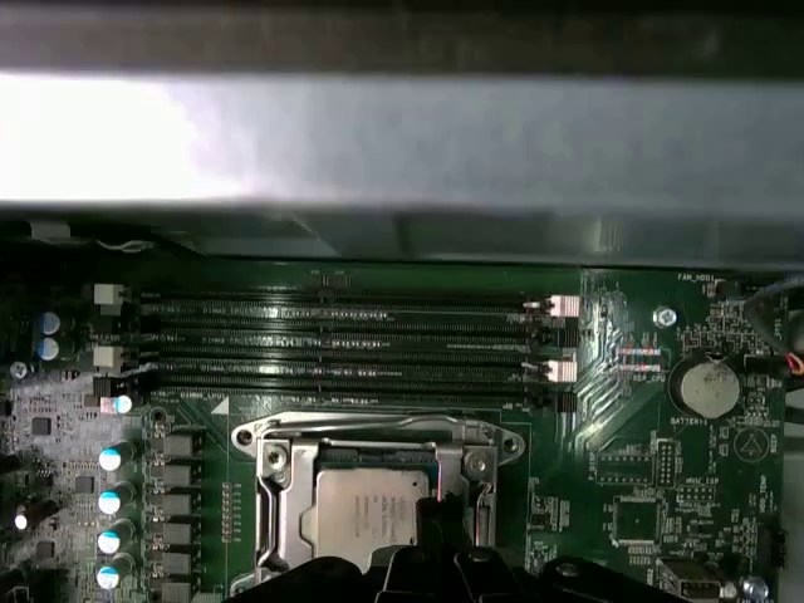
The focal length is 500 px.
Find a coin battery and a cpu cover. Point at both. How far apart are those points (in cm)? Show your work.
Coin battery: at (704, 390), depth ≈ 16.7 cm
Cpu cover: at (283, 499), depth ≈ 17.0 cm
Offset in the image plane ≈ 14.8 cm
Depth offset = 17.0 - 16.7 = 0.3 cm
Straight-line distance = √(offset in the image plane² + depth offset²) = √(14.8² + 0.3²) = 14.8 cm
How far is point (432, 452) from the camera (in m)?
0.171
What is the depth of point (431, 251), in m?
0.147
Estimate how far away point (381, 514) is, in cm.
16.8
